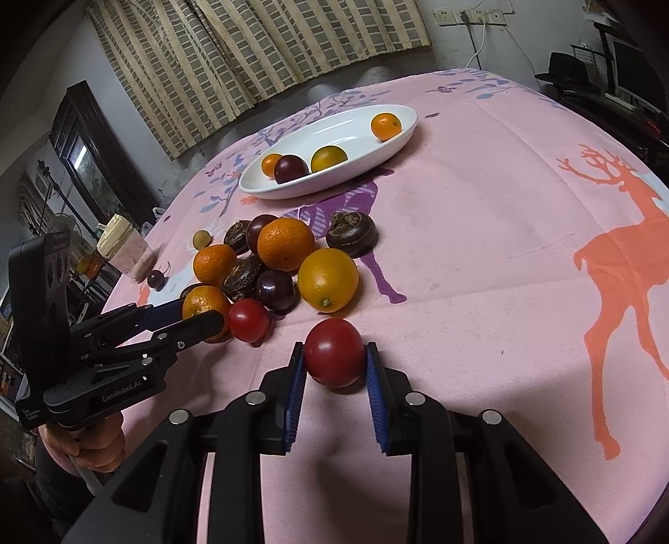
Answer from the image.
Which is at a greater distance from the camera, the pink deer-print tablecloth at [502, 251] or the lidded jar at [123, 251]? The lidded jar.
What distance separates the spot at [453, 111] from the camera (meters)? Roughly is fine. Approximately 0.29 m.
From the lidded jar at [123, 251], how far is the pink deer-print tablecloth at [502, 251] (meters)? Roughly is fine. Approximately 0.51 m.
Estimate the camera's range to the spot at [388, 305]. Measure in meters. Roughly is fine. Approximately 0.15 m.
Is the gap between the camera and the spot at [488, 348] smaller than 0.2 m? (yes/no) Yes.
